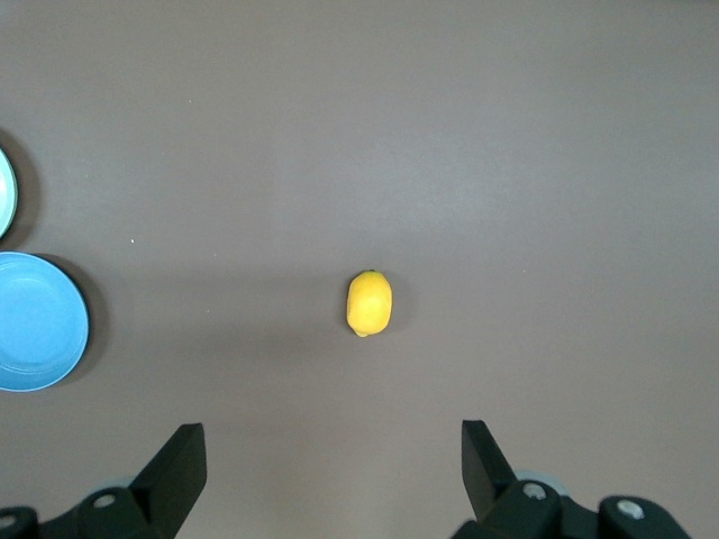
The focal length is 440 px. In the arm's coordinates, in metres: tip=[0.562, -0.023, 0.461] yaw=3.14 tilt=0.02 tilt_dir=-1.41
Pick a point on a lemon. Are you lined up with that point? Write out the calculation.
Lemon: pixel (371, 291)
Where the gripper would land: (352, 287)
Gap right in the picture: about 0.024 m
Gap up in the picture: about -0.003 m
Picture right, in the arm's axes = (cos(yaw), sin(yaw)) = (cos(3.14), sin(3.14)) = (-1.000, 0.002)
Picture up, in the arm's axes = (-sin(yaw), cos(yaw)) = (-0.002, -1.000)
Move = gap right * picture right + gap up * picture up = 0.024 * (-1.000, 0.002) + (-0.003) * (-0.002, -1.000) = (-0.024, 0.003) m
New position = tip + move = (0.562, -0.023) + (-0.024, 0.003) = (0.538, -0.020) m
Distance to move = sqrt((-0.024)^2 + 0.003^2) = 0.024 m
Lined up (within 0.02 m)? 0.024 >= 0.02, so no
